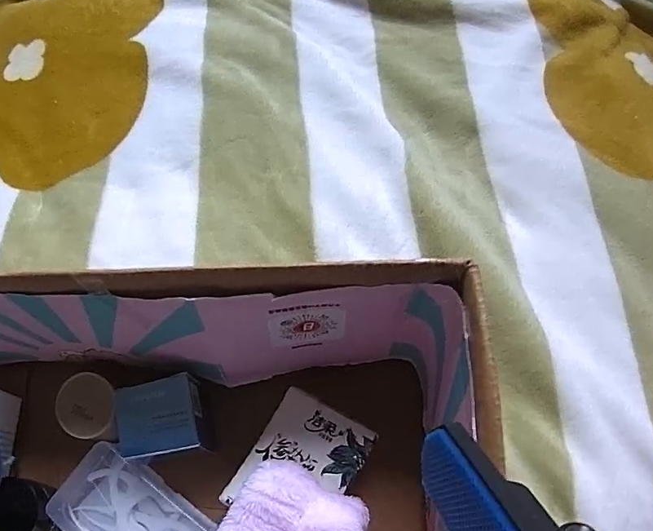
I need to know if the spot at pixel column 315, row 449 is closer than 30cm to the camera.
Yes
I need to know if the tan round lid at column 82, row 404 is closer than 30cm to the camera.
Yes
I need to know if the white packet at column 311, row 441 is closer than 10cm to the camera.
No
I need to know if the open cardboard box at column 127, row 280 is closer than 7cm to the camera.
No
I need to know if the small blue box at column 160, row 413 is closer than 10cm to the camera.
No
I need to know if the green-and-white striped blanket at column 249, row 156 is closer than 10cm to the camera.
No
